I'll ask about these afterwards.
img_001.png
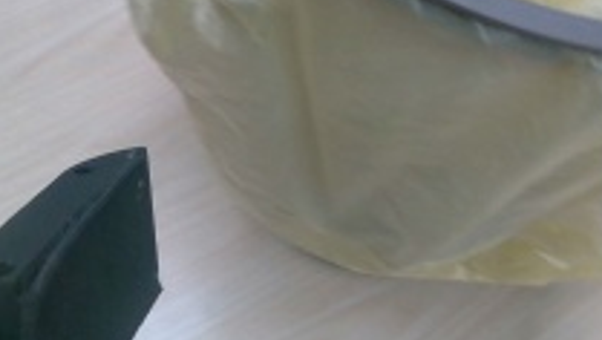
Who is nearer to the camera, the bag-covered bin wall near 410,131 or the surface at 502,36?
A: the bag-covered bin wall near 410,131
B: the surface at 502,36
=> B
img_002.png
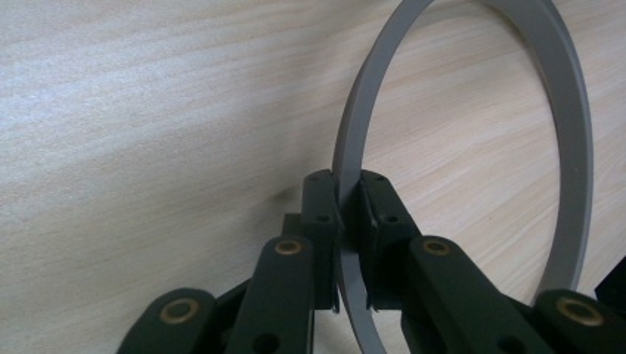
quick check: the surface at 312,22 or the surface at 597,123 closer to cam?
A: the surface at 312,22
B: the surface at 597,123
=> A
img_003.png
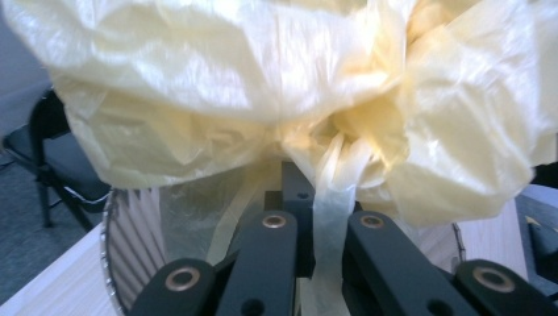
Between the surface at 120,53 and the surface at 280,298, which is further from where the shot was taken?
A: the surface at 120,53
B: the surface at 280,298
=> A
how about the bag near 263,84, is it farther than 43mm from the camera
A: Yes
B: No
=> A
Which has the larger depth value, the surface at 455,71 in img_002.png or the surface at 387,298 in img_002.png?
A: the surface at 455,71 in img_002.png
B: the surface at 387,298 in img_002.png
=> A
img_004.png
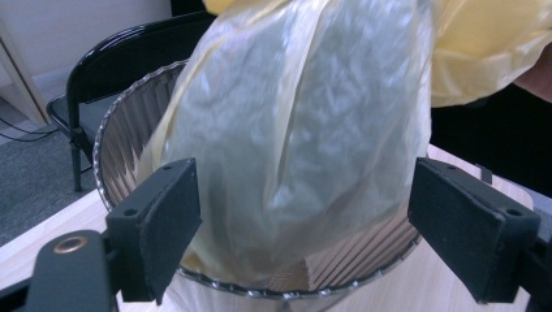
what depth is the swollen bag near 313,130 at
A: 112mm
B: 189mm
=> A
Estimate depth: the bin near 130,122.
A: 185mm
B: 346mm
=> A
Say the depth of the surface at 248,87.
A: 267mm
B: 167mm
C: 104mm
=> C
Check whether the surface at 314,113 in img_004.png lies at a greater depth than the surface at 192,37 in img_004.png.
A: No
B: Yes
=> A
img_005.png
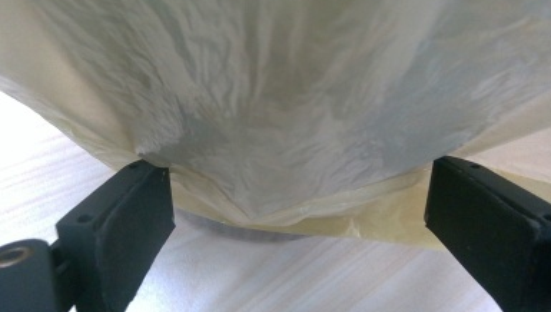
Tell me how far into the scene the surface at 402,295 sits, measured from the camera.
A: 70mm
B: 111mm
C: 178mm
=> C
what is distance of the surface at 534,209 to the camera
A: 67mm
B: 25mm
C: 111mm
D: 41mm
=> A
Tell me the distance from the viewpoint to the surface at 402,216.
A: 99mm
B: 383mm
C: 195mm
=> C
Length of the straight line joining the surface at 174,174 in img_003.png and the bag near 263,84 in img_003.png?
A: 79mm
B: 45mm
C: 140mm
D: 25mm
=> B
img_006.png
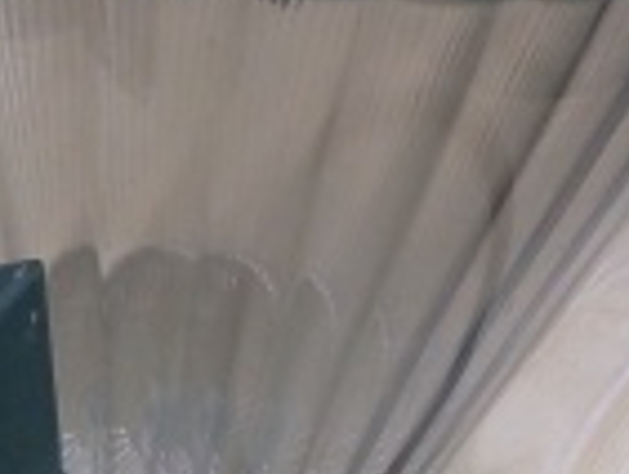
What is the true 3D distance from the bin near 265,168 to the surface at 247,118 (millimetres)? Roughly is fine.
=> 8mm
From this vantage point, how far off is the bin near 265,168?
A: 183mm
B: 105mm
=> B
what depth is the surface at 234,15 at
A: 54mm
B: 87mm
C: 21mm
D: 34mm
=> B
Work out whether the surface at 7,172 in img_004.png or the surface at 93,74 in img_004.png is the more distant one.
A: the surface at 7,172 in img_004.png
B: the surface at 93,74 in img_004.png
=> A
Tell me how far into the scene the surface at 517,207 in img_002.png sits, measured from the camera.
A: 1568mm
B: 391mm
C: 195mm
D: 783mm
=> C
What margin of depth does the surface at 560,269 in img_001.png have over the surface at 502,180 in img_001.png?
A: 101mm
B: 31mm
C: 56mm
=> A
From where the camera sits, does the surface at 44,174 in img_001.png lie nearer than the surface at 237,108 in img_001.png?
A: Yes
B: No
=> B
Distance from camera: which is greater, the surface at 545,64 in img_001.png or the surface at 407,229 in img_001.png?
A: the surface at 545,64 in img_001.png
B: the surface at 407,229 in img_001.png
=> B
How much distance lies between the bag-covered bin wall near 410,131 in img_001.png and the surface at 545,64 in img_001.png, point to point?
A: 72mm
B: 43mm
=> B
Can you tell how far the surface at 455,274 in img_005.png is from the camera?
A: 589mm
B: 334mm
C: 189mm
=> C
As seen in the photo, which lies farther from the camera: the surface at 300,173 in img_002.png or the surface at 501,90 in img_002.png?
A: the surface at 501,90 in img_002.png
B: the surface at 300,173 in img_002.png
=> A
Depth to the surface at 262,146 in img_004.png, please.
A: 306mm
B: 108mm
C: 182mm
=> B
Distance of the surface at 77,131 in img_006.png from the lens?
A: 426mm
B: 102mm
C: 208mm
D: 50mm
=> B
